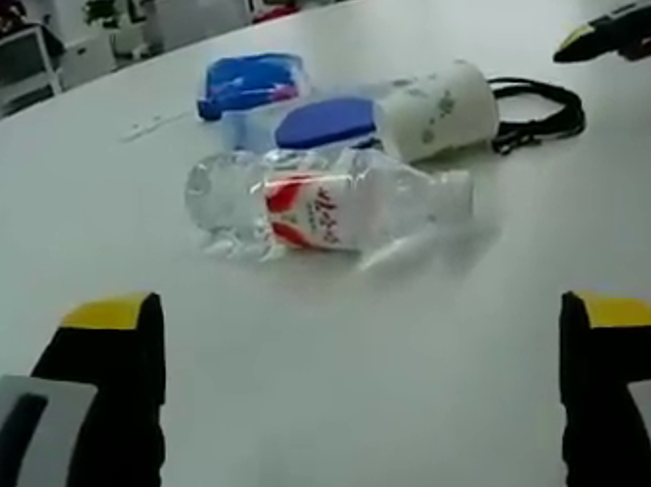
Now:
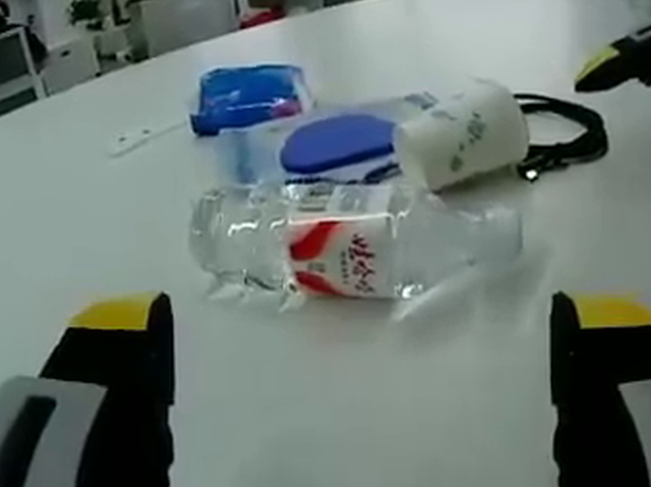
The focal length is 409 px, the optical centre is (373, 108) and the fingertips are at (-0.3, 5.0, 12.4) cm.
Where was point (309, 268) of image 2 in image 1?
[282, 219]
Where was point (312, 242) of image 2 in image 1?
[284, 195]
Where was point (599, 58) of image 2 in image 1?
[576, 34]
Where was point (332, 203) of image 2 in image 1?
[304, 163]
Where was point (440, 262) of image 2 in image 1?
[400, 218]
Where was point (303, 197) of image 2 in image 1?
[281, 157]
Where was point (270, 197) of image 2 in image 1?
[253, 160]
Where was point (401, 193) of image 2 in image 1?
[365, 156]
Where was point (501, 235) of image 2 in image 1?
[457, 196]
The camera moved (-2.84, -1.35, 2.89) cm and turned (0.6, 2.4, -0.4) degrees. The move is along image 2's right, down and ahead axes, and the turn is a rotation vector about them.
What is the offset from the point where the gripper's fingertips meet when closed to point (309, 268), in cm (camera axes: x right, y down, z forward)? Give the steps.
Match in image 1: (282, 219)
Lens distortion: small
Without the rotation = (282, 219) rotated by (-0.6, -2.4, 0.4) degrees = (263, 224)
Shift in x = 263 − 309 = -46 px
Pixels from centre = 263 − 373 = -110 px
Depth = (focal length × move right − pixels from centre × move ahead) / shift = (409 × (-2.84) − (-110) × 2.89) / (-46) = (-1161.56 − (-317.9)) / (-46) = -843.66 / (-46) = 18.3 cm
Right of the camera ≈ -3.1 cm
Down from the camera ≈ 7.6 cm
Offset = (right, down, depth) − fingertips = (-3.1, 7.6, 18.3) − (-0.3, 5.0, 12.4) = (-2.8, 2.6, 5.9) cm
If I closed now, would that point be between the fingertips? no
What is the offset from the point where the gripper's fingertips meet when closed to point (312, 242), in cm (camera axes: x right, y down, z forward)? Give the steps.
Match in image 1: (284, 195)
Lens distortion: small
Without the rotation = (284, 195) rotated by (-0.6, -2.4, 0.4) degrees = (265, 200)
Shift in x = 265 − 312 = -47 px
Pixels from centre = 265 − 373 = -108 px
Depth = (focal length × move right − pixels from centre × move ahead) / shift = (409 × (-2.84) − (-108) × 2.89) / (-47) = (-1161.56 − (-312.12)) / (-47) = -849.44 / (-47) = 18.1 cm
Right of the camera ≈ -2.8 cm
Down from the camera ≈ 6.2 cm
Offset = (right, down, depth) − fingertips = (-2.8, 6.2, 18.1) − (-0.3, 5.0, 12.4) = (-2.5, 1.2, 5.7) cm
If I closed now, would that point be between the fingertips? no
